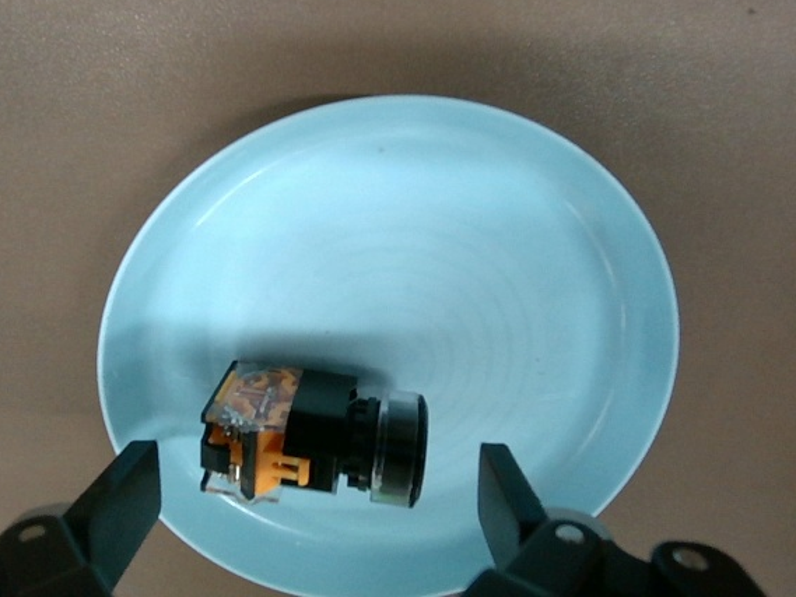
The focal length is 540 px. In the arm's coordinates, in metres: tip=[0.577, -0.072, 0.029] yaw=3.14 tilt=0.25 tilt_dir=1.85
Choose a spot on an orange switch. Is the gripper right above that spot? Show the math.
Orange switch: at (315, 434)
Going straight down, the gripper lands at: (318, 472)
Gap right in the picture ~ -0.001 m
Gap up in the picture ~ 0.013 m
Picture right, in the arm's axes = (cos(yaw), sin(yaw)) = (cos(3.14), sin(3.14)) = (-1.000, 0.002)
Picture up, in the arm's axes = (-sin(yaw), cos(yaw)) = (-0.002, -1.000)
Move = gap right * picture right + gap up * picture up = -0.001 * (-1.000, 0.002) + 0.013 * (-0.002, -1.000) = (0.001, -0.013) m
Target = tip + move = (0.577, -0.072) + (0.001, -0.013) = (0.578, -0.085) m
Distance to move = sqrt(0.001**2 + (-0.013)**2) = 0.013 m
Lined up (within 0.02 m)? 0.013 < 0.02, so yes
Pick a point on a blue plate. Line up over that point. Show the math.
Blue plate: at (460, 248)
Going straight down, the gripper lands at: (318, 472)
Gap right in the picture ~ 0.049 m
Gap up in the picture ~ 0.060 m
Picture right, in the arm's axes = (cos(yaw), sin(yaw)) = (cos(3.14), sin(3.14)) = (-1.000, 0.002)
Picture up, in the arm's axes = (-sin(yaw), cos(yaw)) = (-0.002, -1.000)
Move = gap right * picture right + gap up * picture up = 0.049 * (-1.000, 0.002) + 0.060 * (-0.002, -1.000) = (-0.049, -0.060) m
Target = tip + move = (0.577, -0.072) + (-0.049, -0.060) = (0.528, -0.132) m
Distance to move = sqrt((-0.049)**2 + (-0.060)**2) = 0.077 m
Lined up to begin with (within 0.02 m)? 0.077 >= 0.02, so no
